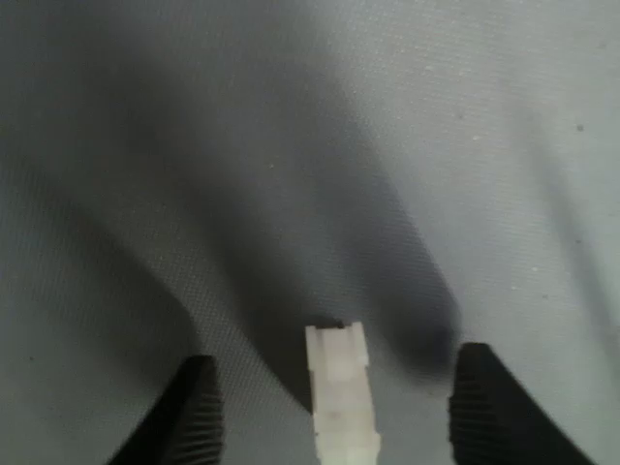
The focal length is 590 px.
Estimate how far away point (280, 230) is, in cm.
11.2
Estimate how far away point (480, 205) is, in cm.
11.1
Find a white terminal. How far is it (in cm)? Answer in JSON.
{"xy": [343, 412], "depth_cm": 10.3}
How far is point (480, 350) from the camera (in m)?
0.110
